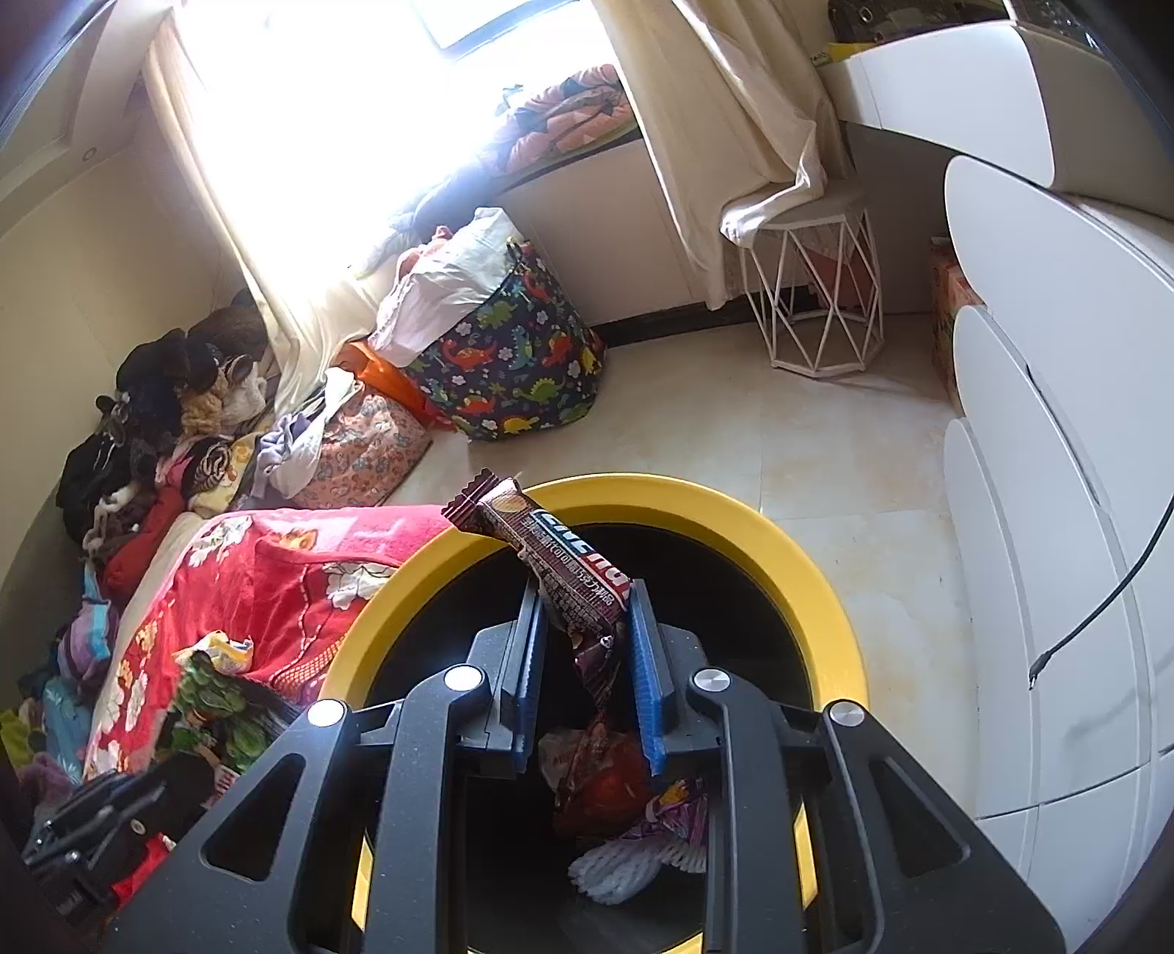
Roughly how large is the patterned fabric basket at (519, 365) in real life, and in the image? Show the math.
Physical size ≈ 50.3 cm
Edges: (461, 430), (569, 303)
Size in pixels = sqrt((569 - 461)^2 + (430 - 303)^2) = 167 px
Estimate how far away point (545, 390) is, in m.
1.208
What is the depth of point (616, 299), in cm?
134.8
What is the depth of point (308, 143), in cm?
127.5
